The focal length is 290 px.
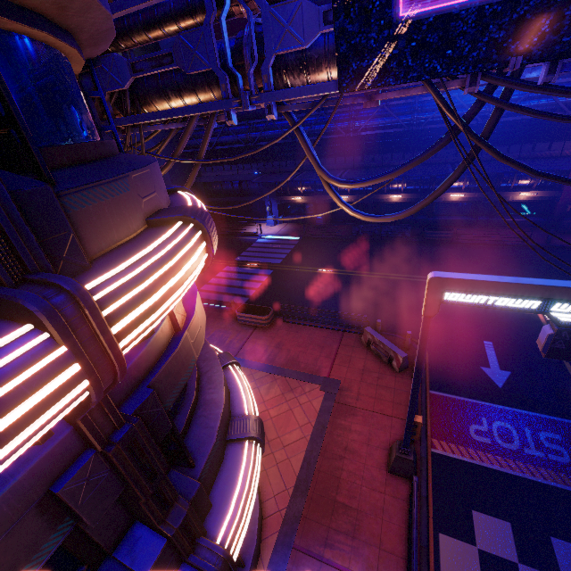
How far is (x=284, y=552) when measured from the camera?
7953 mm

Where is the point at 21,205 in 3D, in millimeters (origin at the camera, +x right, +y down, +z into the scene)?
(-1982, -600, 2146)

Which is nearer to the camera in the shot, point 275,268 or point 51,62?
point 51,62

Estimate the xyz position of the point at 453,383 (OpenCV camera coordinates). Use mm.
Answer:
(7244, 4208, 12297)

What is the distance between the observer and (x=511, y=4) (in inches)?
164

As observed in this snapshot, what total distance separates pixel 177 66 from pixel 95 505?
8.42 metres

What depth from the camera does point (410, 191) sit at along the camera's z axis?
89.6 feet

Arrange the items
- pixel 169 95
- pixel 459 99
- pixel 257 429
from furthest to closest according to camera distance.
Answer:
pixel 459 99 → pixel 169 95 → pixel 257 429

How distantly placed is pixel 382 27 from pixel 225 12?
130 inches

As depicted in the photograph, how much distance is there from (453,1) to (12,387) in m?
6.94

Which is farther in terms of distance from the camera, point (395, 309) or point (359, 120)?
point (359, 120)

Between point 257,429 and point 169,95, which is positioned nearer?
point 257,429

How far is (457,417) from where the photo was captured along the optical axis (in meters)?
11.0

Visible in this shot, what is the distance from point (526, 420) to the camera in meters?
10.6

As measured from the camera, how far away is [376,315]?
55.4 feet

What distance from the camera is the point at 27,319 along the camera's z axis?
185 cm

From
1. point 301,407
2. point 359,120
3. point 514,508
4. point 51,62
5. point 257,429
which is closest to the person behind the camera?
point 51,62

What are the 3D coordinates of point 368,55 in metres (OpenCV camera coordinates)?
(1.48, -4.13, 5.14)

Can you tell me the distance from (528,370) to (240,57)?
15760 millimetres

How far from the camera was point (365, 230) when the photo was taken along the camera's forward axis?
27062 millimetres

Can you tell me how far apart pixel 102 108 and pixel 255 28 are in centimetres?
521

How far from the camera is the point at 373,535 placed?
807 centimetres

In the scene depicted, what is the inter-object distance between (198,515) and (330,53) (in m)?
8.93
